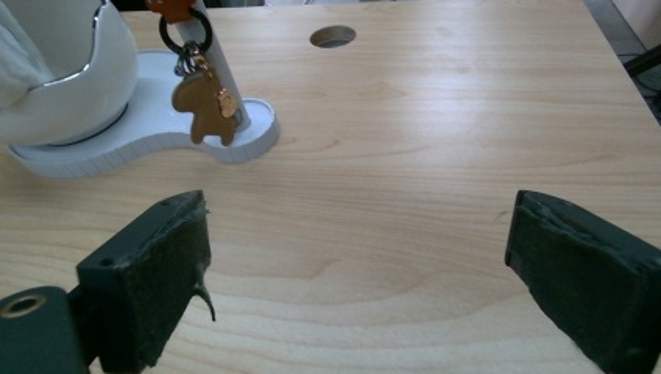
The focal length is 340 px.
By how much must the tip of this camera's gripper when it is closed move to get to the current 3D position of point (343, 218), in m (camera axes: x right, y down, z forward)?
(0.000, 0.013, 0.094)

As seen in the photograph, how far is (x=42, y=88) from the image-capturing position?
211 mm

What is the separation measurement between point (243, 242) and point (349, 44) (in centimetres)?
23.8

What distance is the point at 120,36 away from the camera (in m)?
0.246

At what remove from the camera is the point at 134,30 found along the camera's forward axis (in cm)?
43.3

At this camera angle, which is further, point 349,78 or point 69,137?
point 349,78

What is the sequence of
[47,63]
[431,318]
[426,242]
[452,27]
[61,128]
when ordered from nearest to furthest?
[431,318] < [426,242] < [61,128] < [47,63] < [452,27]

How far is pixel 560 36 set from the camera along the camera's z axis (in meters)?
0.309

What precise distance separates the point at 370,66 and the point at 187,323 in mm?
254

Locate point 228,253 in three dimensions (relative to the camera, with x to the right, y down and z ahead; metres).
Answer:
(-0.060, 0.039, 0.200)

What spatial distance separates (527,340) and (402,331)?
0.056 meters

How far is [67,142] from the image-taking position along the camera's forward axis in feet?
0.847

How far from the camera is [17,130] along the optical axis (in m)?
0.221

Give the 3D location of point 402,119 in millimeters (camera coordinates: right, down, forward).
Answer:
(56, -52, 260)

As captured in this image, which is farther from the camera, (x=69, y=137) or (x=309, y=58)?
(x=309, y=58)

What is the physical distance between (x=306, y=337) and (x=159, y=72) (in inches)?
11.37

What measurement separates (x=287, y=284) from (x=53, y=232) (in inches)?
6.70

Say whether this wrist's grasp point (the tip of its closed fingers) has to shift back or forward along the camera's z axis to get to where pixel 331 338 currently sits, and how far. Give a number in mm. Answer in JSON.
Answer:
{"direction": "forward", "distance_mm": 50}

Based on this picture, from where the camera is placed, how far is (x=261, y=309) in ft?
0.577

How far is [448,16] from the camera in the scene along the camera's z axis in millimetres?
359

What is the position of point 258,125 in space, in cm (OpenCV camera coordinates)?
(-5.4, -4.6, 25.3)

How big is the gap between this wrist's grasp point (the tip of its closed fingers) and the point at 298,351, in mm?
90

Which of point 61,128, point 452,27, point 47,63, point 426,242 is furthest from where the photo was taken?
point 452,27

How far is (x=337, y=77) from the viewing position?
12.12 inches

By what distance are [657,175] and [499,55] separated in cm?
15.5

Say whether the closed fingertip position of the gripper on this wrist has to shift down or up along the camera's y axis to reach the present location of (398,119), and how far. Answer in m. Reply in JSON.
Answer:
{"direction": "up", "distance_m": 0.058}
